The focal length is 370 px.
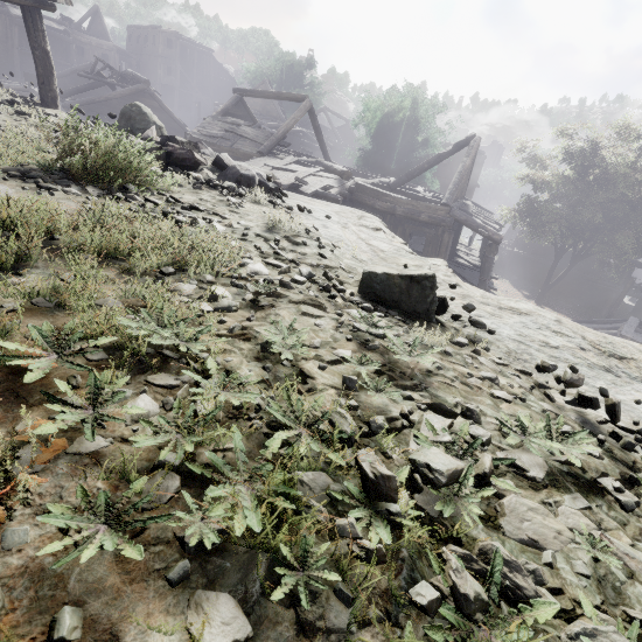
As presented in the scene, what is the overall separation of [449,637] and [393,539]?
284 mm

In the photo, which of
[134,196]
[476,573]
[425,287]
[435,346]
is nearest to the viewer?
[476,573]

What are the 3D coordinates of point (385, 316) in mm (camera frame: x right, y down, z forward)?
(482, -29, 2741)

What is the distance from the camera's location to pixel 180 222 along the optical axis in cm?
340

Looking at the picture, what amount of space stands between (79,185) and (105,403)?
3686 mm

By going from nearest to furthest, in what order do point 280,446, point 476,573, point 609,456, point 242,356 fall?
point 476,573 → point 280,446 → point 242,356 → point 609,456

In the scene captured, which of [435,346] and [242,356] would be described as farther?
[435,346]

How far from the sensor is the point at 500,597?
1.05m

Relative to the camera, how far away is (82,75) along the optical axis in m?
23.3

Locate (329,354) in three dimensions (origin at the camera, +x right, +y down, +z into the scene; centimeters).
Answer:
(5, 19, 208)

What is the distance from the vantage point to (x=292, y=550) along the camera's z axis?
105cm

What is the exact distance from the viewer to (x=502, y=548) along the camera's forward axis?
1128mm

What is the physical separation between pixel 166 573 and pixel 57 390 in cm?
85

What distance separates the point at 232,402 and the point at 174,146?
18.6ft

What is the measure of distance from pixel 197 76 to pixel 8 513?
207 feet

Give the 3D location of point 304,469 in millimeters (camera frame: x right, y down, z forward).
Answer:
(-57, 520, 1298)

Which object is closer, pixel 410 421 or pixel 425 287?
pixel 410 421

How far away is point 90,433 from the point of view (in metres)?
1.17

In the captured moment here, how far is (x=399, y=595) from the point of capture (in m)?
0.96

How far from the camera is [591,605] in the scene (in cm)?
102

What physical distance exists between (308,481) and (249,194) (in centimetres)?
502

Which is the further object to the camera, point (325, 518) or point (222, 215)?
point (222, 215)

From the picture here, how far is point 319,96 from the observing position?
2018 inches
